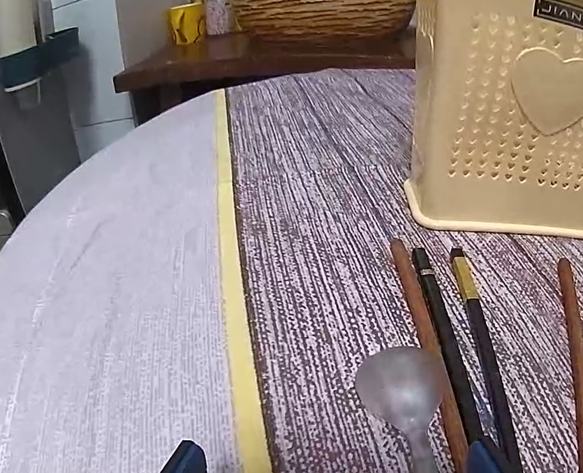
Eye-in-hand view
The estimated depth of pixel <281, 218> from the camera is 0.264 meters.
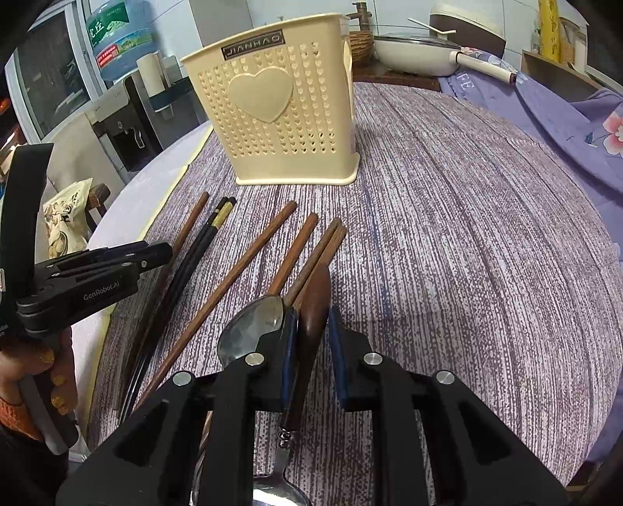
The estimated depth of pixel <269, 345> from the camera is 0.085 meters.
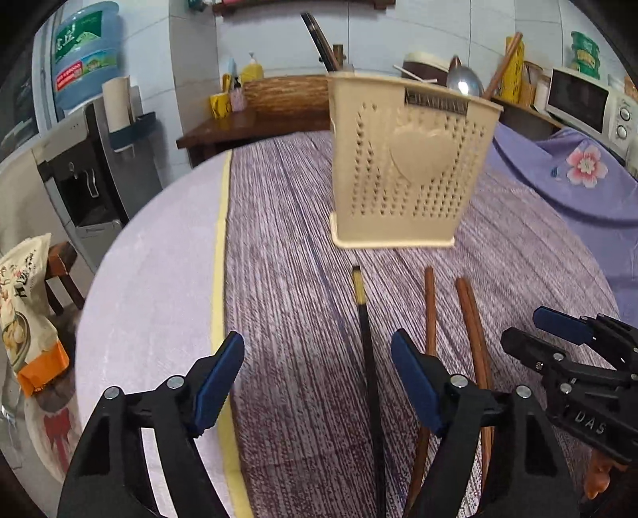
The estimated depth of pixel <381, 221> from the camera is 0.213 meters.
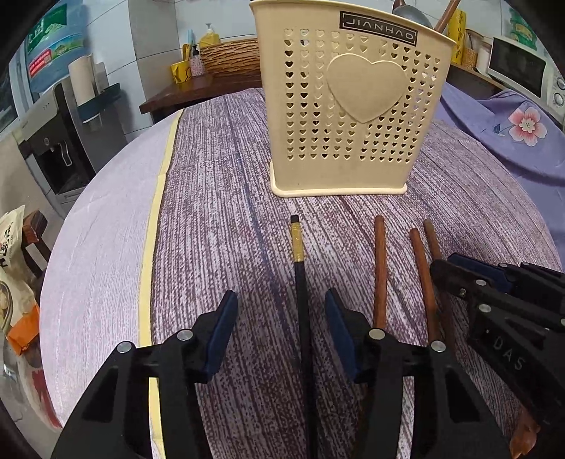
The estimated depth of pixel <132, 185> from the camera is 0.211 meters.
